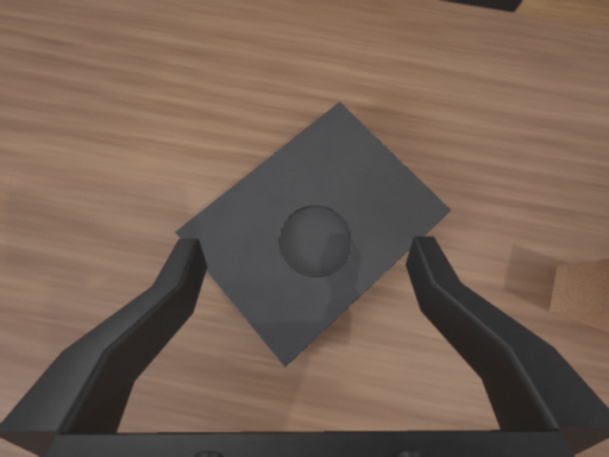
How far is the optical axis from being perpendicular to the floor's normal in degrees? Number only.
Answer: 77
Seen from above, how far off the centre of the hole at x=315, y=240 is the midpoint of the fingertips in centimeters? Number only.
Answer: 1.3
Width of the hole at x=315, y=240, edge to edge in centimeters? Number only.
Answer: 3.4
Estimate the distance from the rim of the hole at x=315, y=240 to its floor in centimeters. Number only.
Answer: 0.3
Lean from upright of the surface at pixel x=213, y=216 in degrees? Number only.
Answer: 90
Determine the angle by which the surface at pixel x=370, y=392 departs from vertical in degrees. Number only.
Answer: 90
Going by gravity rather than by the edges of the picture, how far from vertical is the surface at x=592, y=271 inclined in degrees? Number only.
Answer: 0
